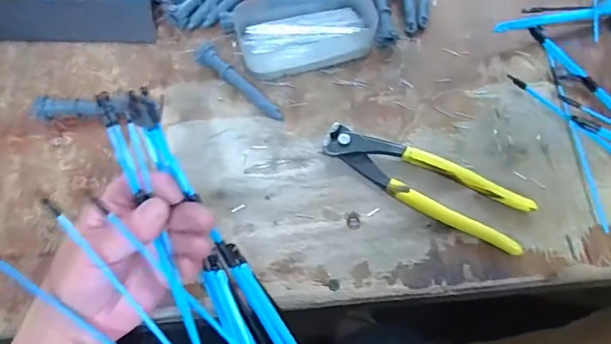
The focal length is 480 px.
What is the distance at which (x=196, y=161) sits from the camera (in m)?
0.385

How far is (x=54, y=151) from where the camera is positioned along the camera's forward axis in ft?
1.276

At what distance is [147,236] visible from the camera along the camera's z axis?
0.280m

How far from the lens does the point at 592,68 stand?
0.435m

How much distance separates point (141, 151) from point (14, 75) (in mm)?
220

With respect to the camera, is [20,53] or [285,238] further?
[20,53]

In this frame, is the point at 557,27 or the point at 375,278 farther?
the point at 557,27

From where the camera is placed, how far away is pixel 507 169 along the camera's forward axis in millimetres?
389

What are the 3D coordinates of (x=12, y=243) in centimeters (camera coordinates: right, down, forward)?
(-21.8, 5.3, 35.8)

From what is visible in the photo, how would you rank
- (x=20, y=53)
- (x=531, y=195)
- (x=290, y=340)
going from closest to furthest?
(x=290, y=340)
(x=531, y=195)
(x=20, y=53)

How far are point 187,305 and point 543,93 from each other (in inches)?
13.34

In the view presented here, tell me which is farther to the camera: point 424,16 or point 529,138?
point 424,16

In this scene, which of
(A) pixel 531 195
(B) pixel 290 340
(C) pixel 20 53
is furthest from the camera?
(C) pixel 20 53

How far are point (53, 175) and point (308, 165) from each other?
0.670 ft

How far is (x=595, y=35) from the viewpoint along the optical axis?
0.433 m

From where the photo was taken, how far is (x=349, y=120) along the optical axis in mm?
402

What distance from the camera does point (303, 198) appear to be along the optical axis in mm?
375

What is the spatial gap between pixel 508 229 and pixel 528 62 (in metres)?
0.165

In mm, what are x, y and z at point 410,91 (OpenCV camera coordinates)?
(91, -70, 417)

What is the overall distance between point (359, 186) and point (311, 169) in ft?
0.133

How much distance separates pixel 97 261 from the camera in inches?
10.48

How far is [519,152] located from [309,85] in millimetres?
184

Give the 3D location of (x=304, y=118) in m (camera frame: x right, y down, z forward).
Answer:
(-0.001, -0.045, 0.403)
